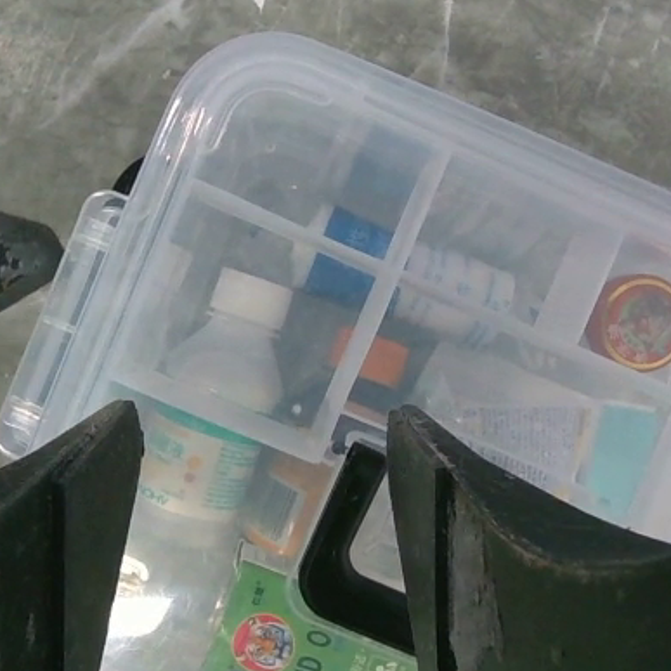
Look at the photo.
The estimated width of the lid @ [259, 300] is one centimetre.
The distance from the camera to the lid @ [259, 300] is sixteen centimetres.
